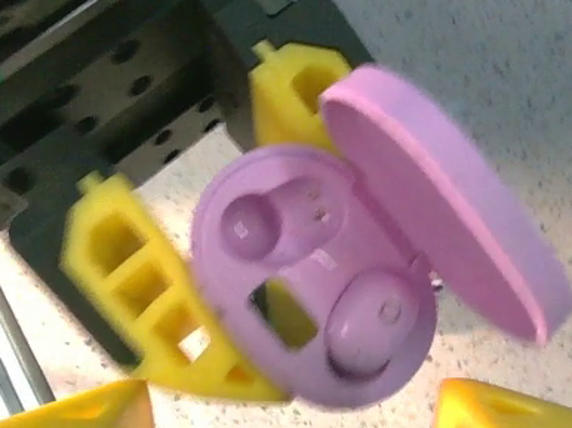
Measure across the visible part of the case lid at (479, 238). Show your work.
True span ~ 5.3 cm
Edges: (347, 77), (553, 329)
Apparent span = sqrt((553 - 347)**2 + (329 - 77)**2) = 325 px
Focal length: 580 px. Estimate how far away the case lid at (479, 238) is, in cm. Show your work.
Depth = focal length * true span / apparent span = 580 * 5.3 / 325 = 9.5 cm
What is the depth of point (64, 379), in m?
0.333
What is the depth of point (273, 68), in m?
0.126
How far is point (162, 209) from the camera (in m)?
0.346
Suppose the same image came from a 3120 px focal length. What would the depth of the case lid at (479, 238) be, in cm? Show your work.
Depth = focal length * true span / apparent span = 3120 * 5.3 / 325 = 50.9 cm
